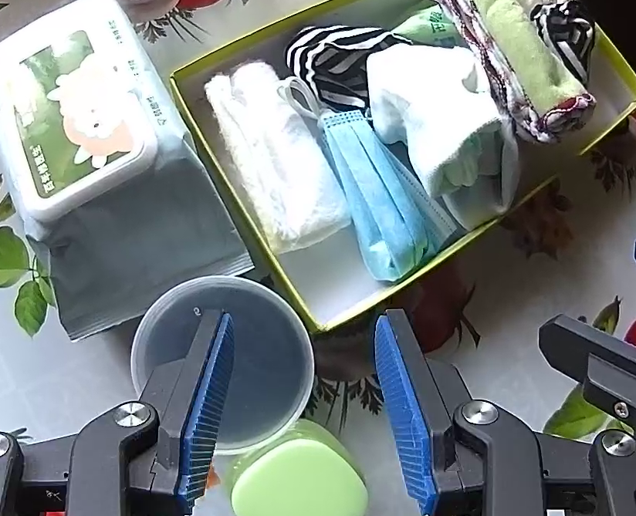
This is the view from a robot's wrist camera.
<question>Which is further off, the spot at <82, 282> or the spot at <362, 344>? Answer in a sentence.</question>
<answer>Out of the spot at <82, 282> and the spot at <362, 344>, the one further from the camera is the spot at <362, 344>.</answer>
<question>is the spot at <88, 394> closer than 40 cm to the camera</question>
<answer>yes</answer>
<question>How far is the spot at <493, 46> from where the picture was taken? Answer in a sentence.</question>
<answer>The spot at <493, 46> has a depth from the camera of 21.4 cm.</answer>
